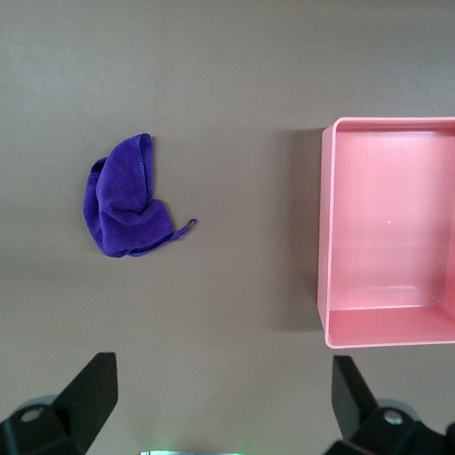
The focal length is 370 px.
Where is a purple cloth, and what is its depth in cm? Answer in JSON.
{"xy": [129, 223], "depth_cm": 50.5}
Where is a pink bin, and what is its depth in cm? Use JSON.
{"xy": [415, 189], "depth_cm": 57.2}
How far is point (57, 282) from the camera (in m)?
0.589
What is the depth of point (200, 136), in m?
0.545
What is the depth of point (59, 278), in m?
0.587
